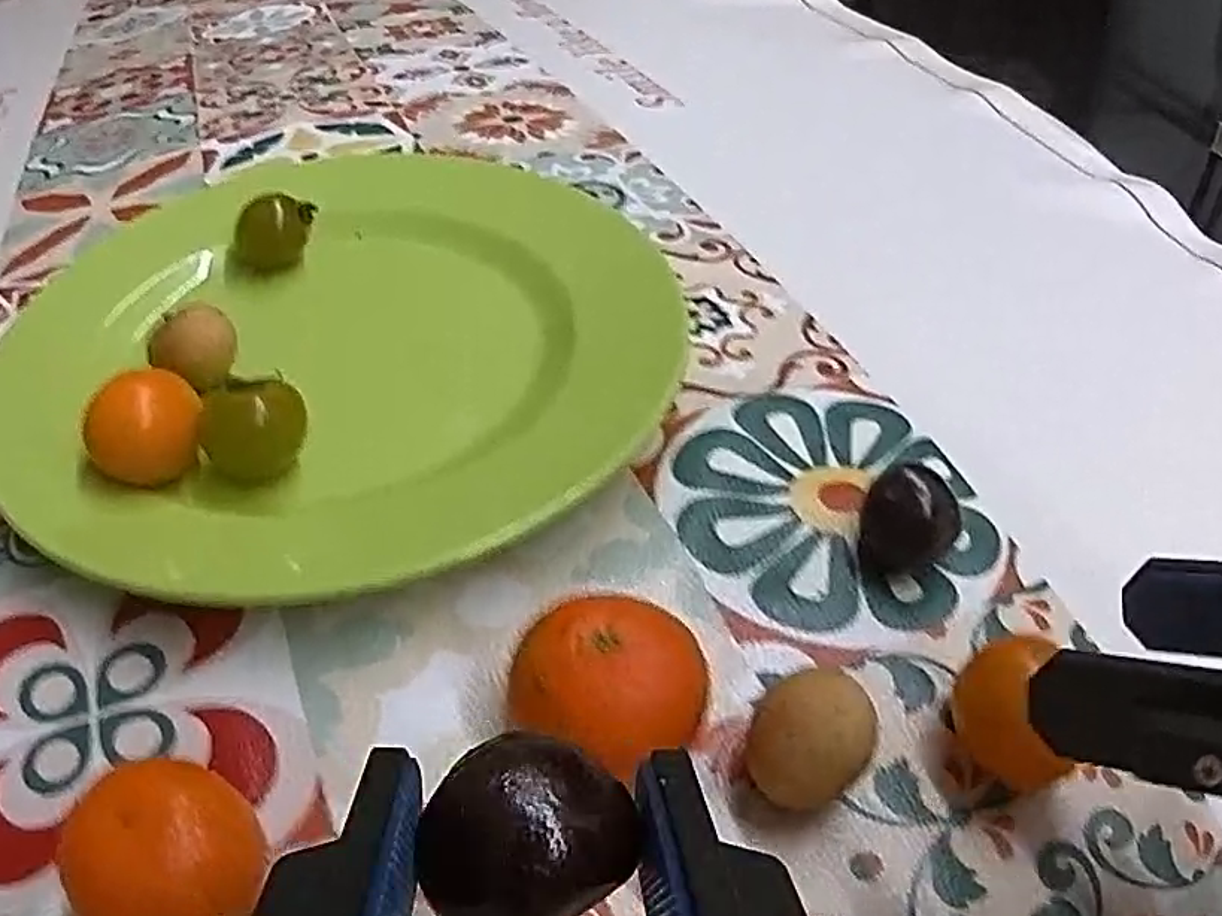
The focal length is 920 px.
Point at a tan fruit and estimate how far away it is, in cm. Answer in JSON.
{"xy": [810, 734], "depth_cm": 16.8}
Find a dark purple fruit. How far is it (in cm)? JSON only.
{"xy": [527, 843], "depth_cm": 10.6}
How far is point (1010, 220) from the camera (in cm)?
36.3
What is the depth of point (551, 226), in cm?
30.5
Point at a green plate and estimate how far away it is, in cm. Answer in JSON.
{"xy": [479, 411], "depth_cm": 25.7}
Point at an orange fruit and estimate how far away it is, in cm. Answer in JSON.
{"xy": [143, 425], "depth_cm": 21.8}
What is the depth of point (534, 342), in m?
0.28
